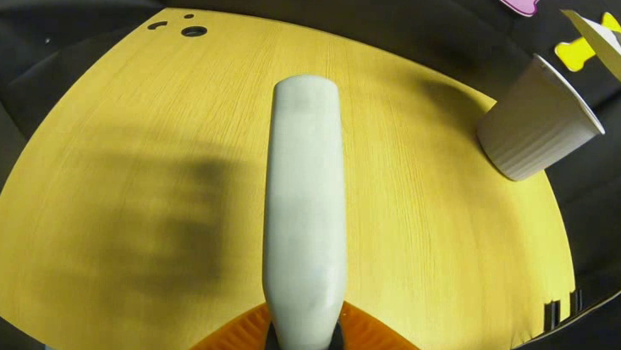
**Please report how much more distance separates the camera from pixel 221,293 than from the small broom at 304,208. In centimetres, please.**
11.9 cm

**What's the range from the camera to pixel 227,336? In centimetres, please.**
9.0 cm

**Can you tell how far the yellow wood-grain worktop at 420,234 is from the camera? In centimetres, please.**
32.1 cm

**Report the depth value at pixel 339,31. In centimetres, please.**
55.8 cm

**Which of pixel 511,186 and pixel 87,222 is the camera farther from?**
Pixel 511,186

